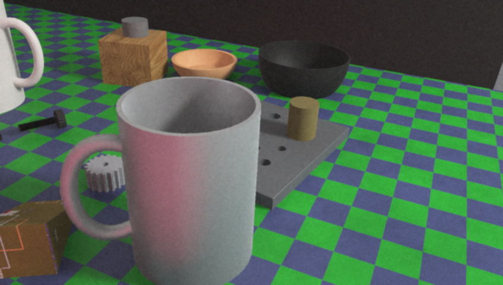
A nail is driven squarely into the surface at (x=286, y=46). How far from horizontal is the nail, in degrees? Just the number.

4

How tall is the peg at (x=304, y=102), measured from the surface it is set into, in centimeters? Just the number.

4

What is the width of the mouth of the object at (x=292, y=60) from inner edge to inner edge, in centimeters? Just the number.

12

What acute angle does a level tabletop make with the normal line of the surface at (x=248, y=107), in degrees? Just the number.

0

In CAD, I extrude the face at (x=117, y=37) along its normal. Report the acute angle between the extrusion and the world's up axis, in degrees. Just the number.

0

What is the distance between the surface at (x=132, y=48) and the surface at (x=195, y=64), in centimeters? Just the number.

12

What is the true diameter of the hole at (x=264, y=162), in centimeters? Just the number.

1

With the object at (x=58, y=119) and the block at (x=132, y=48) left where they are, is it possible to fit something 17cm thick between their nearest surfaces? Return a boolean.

false

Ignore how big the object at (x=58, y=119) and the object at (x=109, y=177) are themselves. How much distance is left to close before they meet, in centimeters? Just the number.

10

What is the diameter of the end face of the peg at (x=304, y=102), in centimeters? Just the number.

3

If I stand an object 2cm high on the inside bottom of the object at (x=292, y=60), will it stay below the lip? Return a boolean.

true

